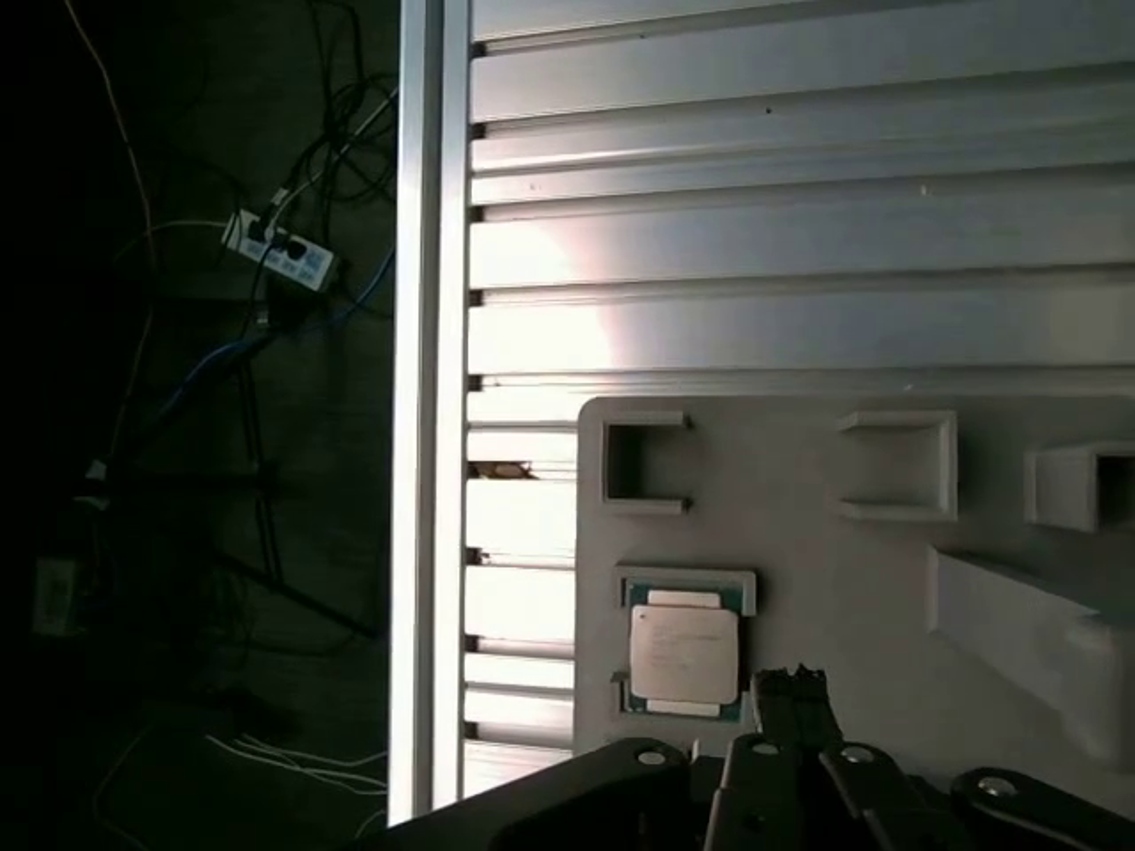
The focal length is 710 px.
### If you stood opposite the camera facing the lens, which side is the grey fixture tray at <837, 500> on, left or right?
left

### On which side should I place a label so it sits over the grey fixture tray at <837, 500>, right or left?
right

